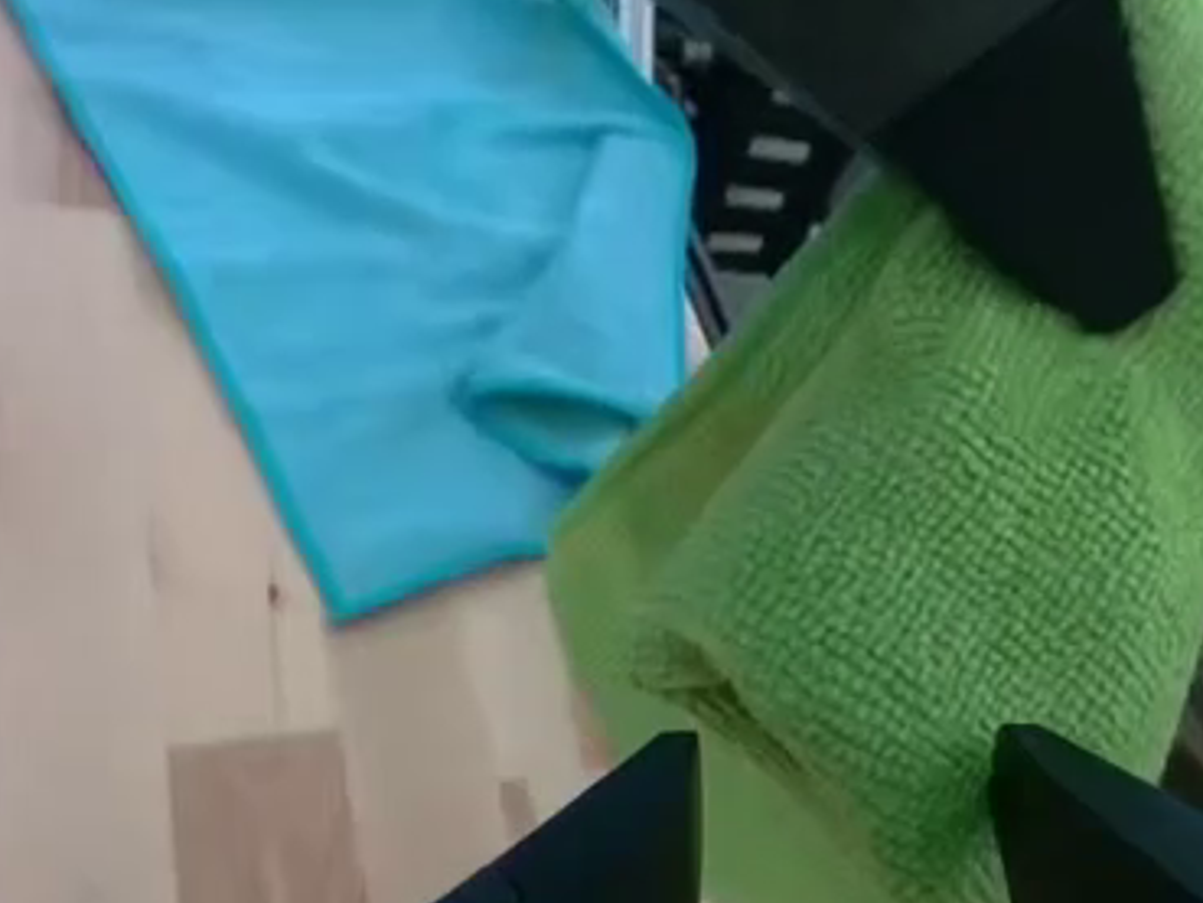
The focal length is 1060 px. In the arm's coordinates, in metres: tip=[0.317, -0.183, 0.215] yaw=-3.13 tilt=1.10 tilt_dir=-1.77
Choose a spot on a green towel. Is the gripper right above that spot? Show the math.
Green towel: pixel (891, 559)
Spot straight below the gripper: (844, 775)
Gap right in the picture ≈ -0.002 m
Gap up in the picture ≈ 0.017 m
Picture right, in the arm's axes = (cos(yaw), sin(yaw)) = (cos(-3.13), sin(-3.13)) = (-1.000, -0.012)
Picture up, in the arm's axes = (-sin(yaw), cos(yaw)) = (0.012, -1.000)
Move = gap right × picture right + gap up × picture up = -0.002 × (-1.000, -0.012) + 0.017 × (0.012, -1.000) = (0.002, -0.017) m
Goal = tip + move = (0.317, -0.183) + (0.002, -0.017) = (0.319, -0.200) m
Length of the move = √(0.002² + (-0.017)²) = 0.017 m
Lined up (within 0.02 m)? 0.017 < 0.02, so yes
